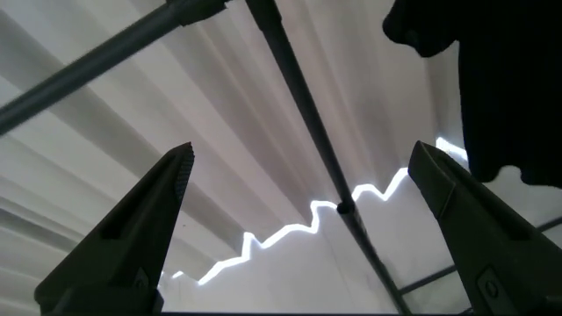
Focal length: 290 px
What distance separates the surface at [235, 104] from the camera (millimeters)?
851
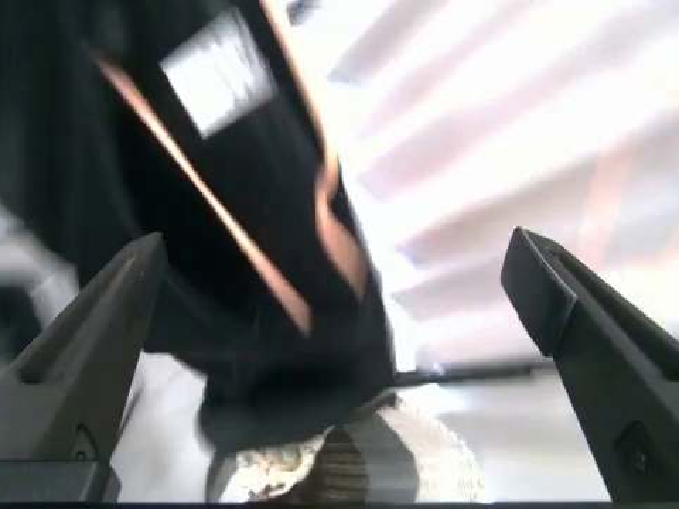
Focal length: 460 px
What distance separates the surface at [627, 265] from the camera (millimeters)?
948
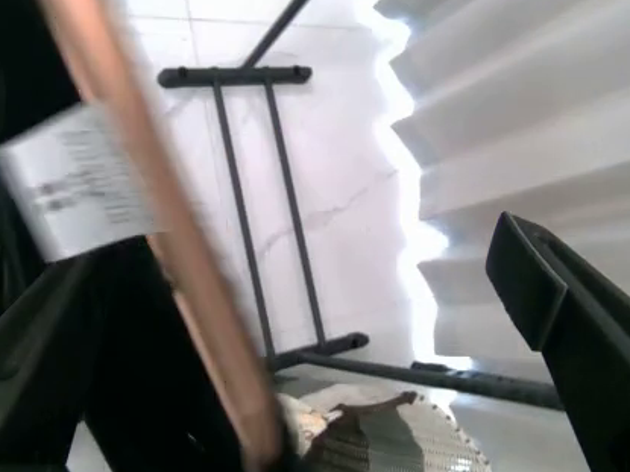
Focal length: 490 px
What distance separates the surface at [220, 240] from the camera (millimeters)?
1128
